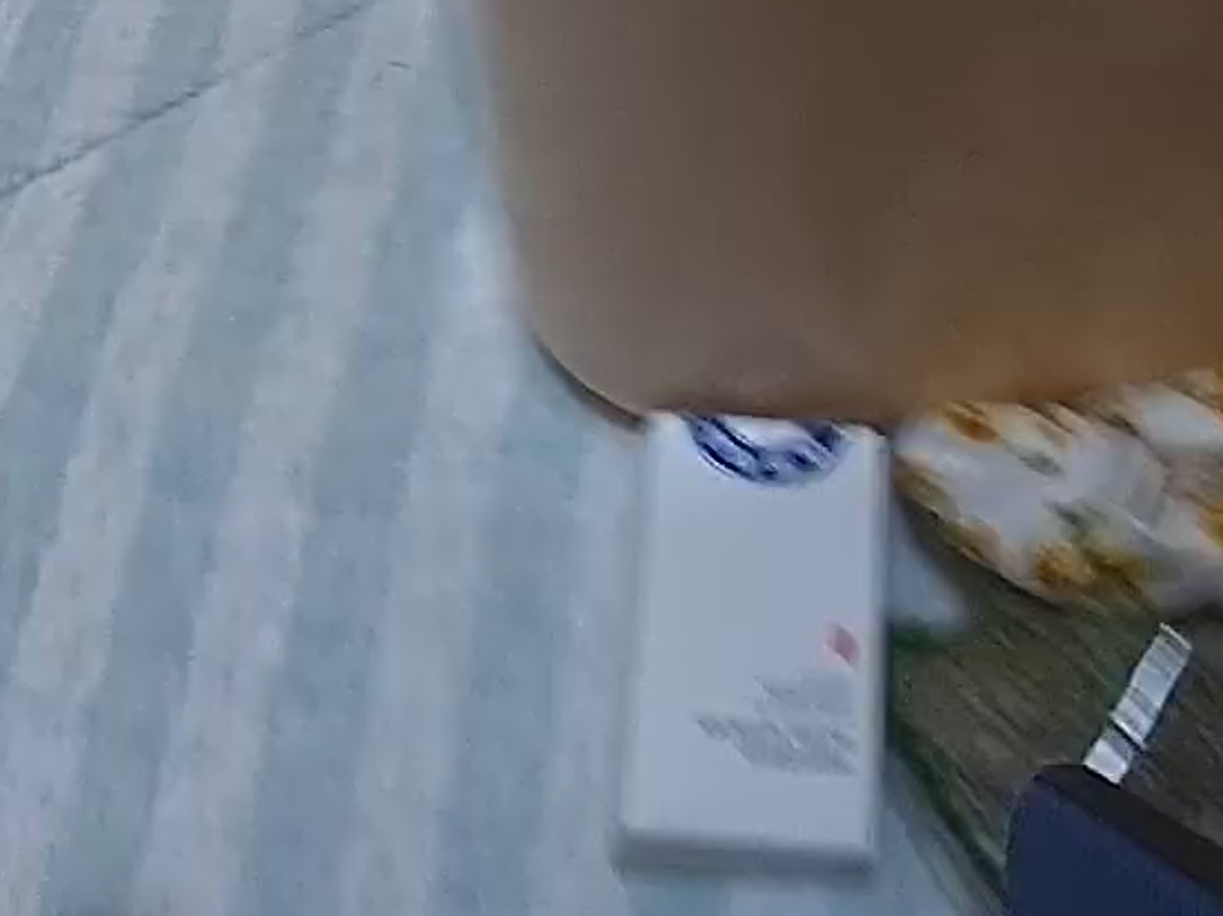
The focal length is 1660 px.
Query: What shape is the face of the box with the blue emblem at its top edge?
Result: It is a rectangle.
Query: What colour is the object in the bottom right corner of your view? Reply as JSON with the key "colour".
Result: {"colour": "dark blue"}
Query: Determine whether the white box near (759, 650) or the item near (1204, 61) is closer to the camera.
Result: The item near (1204, 61).
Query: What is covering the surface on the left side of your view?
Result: It is a striped fabric, in pale blue and whitish grey.
